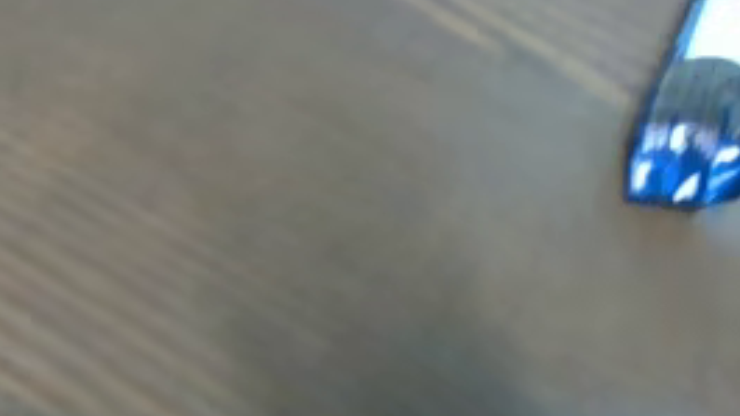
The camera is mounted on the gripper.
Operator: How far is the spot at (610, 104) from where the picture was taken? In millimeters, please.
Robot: 302 millimeters.
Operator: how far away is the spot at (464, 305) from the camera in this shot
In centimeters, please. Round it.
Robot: 24 centimeters.
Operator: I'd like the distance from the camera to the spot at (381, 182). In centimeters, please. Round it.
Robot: 26 centimeters.
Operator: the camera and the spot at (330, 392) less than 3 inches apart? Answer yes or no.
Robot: No.
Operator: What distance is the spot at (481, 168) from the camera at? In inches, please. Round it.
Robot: 11 inches.
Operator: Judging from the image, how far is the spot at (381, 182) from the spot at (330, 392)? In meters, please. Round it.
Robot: 0.07 meters.
